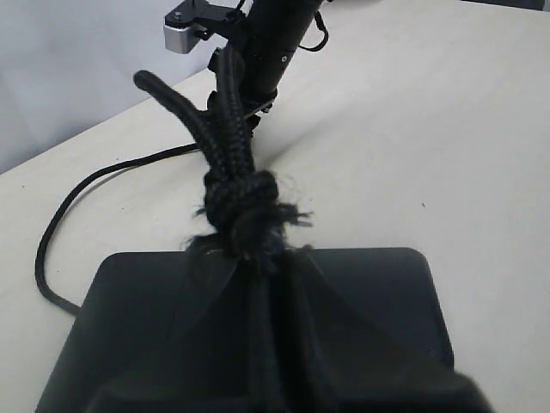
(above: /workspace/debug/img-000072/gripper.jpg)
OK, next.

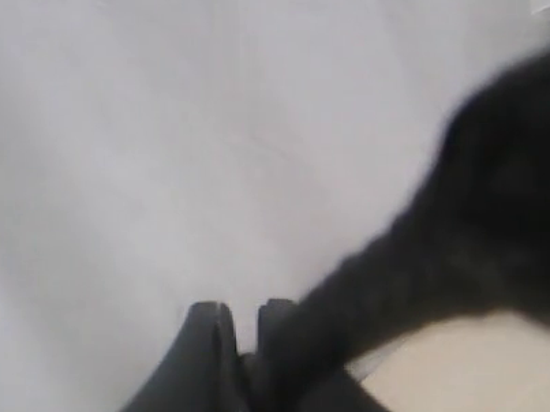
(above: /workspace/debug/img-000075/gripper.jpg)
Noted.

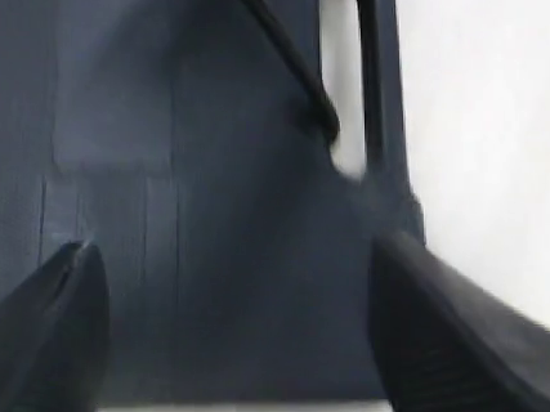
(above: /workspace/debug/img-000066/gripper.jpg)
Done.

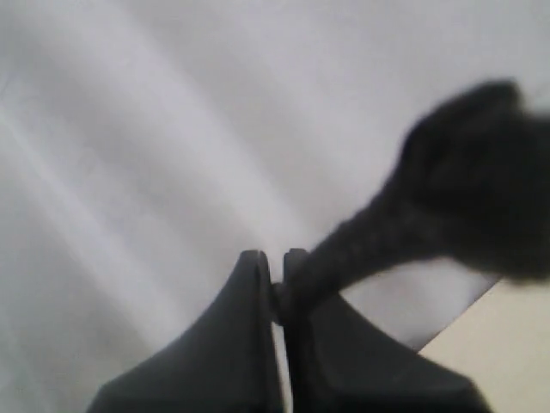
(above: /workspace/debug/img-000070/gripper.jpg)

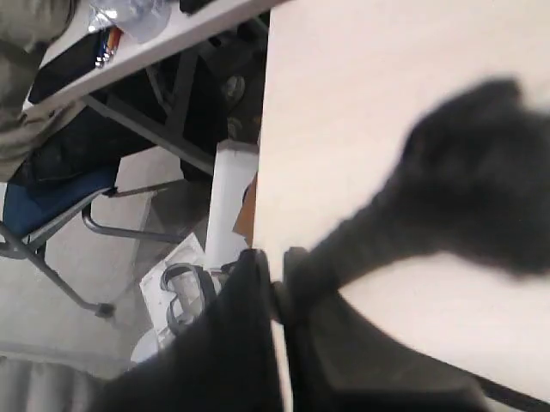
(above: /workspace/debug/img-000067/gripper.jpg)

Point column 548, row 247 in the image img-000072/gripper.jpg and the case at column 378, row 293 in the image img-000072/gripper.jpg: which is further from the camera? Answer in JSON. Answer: {"result": "point column 548, row 247 in the image img-000072/gripper.jpg"}
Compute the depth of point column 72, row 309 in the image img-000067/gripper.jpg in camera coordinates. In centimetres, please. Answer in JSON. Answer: {"result_cm": 194.0}
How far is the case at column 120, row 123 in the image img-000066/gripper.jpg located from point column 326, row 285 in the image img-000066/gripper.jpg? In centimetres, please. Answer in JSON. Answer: {"result_cm": 10.2}
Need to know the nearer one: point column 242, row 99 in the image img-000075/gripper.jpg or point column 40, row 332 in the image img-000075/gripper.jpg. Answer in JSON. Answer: {"result": "point column 40, row 332 in the image img-000075/gripper.jpg"}
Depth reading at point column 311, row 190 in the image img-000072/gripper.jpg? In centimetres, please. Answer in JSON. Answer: {"result_cm": 42.2}
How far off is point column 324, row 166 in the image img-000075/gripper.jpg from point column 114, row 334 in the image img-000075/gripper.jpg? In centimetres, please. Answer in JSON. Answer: {"result_cm": 27.0}
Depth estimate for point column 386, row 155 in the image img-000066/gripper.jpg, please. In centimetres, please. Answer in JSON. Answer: {"result_cm": 26.9}
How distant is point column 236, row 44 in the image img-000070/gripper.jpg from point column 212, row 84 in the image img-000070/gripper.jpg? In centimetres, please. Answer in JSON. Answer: {"result_cm": 5.9}
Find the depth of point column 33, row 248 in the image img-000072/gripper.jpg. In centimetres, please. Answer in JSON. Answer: {"result_cm": 39.2}
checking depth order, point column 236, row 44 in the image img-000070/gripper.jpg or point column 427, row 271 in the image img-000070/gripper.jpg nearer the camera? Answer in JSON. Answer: {"result": "point column 236, row 44 in the image img-000070/gripper.jpg"}
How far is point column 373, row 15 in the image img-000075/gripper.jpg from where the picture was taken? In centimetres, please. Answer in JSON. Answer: {"result_cm": 71.7}
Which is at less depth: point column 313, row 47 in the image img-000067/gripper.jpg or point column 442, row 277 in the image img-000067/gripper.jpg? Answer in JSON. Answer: {"result": "point column 442, row 277 in the image img-000067/gripper.jpg"}
